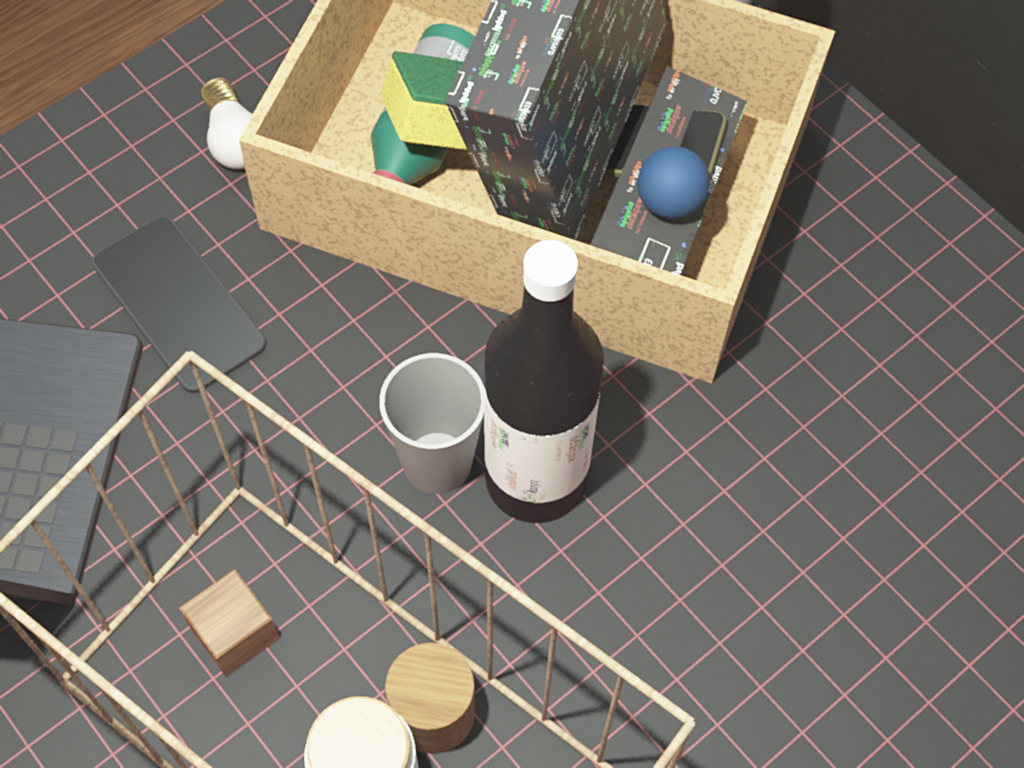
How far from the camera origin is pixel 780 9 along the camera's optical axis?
180.2 centimetres

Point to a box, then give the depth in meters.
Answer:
(551, 101), 1.028 meters

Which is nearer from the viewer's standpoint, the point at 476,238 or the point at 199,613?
the point at 199,613

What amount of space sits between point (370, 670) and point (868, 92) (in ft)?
3.278

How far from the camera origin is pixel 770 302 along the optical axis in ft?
4.000

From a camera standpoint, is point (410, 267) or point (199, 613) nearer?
point (199, 613)

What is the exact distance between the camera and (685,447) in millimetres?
1161

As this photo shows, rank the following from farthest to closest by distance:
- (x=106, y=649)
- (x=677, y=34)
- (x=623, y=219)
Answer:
1. (x=677, y=34)
2. (x=623, y=219)
3. (x=106, y=649)

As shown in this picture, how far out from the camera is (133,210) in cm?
125.0

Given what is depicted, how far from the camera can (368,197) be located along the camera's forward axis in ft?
3.735

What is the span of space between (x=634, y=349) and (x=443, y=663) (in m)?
0.303

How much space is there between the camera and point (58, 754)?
105.1 centimetres

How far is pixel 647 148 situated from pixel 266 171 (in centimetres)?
29.1

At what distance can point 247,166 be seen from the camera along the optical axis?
116.5 cm

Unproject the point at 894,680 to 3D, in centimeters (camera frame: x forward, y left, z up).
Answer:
(108.2, -26.7, -20.7)

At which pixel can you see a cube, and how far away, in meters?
(230, 622), 1.048 meters

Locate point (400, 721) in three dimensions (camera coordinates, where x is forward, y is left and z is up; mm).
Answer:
(961, 69, -209)

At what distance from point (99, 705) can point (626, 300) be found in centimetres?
45.9

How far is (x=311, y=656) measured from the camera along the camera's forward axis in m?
1.085
